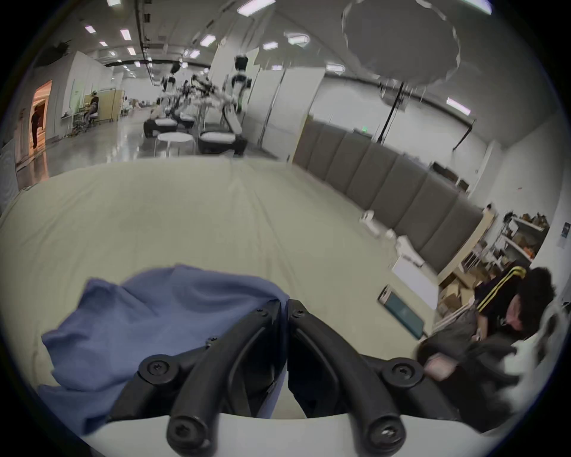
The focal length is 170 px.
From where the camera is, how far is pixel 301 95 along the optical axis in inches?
85.39

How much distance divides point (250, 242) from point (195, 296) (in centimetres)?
18.1

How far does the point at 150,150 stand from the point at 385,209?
3.00m

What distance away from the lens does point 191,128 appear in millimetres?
3520

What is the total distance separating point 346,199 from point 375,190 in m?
0.15

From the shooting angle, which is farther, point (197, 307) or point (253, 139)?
point (253, 139)

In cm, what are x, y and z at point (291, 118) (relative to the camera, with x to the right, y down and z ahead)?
(8.5, -185.6, 243.5)

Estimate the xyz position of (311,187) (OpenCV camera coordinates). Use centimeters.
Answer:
(12.0, -19.6, 77.3)

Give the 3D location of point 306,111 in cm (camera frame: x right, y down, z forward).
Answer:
(31.0, -180.4, 217.8)

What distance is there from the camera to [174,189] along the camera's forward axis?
0.43 m

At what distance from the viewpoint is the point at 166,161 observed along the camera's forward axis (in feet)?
1.90

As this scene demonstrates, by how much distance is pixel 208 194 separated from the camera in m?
0.46

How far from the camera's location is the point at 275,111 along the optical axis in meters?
2.67

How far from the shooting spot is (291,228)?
0.45m

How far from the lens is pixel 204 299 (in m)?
0.20

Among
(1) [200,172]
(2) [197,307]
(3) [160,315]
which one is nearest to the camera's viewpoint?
(3) [160,315]

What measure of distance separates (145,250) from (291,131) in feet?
9.22

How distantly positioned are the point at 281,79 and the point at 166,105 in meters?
2.30

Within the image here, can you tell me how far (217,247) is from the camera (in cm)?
31.6

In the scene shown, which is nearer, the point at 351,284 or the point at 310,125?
the point at 351,284

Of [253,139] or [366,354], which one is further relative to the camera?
[253,139]

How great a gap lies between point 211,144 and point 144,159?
1.67 metres

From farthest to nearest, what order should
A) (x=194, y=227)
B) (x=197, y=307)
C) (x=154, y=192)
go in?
(x=154, y=192) → (x=194, y=227) → (x=197, y=307)
